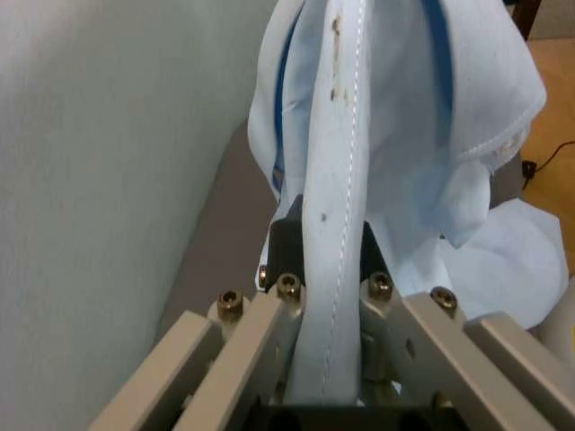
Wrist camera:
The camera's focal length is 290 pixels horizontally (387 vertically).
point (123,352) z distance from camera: 480 millimeters
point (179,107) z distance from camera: 570 millimeters
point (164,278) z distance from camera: 557 millimeters
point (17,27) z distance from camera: 345 millimeters
